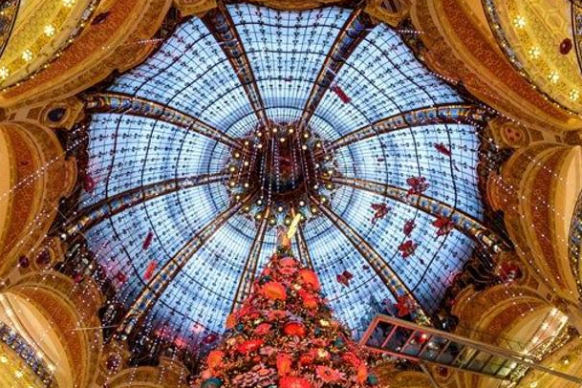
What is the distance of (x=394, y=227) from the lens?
66.4ft

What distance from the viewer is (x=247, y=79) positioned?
18.3m

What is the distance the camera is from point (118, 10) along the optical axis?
50.2ft

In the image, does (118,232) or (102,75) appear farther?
(118,232)

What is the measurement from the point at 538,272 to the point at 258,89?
7812 mm

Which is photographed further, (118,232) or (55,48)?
(118,232)

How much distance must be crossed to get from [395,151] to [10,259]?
9505 millimetres

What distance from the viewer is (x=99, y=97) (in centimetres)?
1702

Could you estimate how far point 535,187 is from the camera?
693 inches

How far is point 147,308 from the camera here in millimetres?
20219

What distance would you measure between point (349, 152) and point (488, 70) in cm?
512

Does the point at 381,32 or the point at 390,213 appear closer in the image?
the point at 381,32

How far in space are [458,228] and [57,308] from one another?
1020 cm

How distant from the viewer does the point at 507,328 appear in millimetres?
18958

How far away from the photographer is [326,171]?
784 inches

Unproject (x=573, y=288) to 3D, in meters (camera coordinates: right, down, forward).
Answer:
(6.14, 2.05, 16.59)

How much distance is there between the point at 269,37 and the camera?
17.5 m

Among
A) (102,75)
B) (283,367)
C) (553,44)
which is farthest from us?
(102,75)

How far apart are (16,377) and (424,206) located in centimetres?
1091

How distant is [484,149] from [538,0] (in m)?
5.87

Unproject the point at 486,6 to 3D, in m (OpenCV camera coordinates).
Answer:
(3.19, -3.04, 12.89)

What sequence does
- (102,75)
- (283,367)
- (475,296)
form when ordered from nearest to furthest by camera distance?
1. (283,367)
2. (102,75)
3. (475,296)

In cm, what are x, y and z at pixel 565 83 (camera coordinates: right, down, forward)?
(442, -176, 1264)
